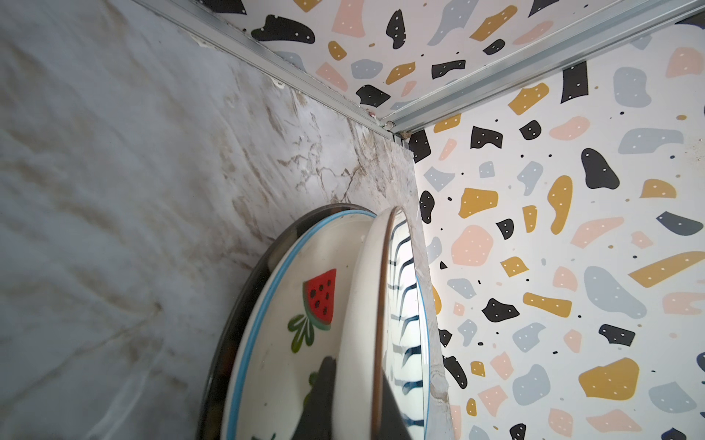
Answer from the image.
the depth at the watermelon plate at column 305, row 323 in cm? 13.3
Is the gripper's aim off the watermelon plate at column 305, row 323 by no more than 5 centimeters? yes
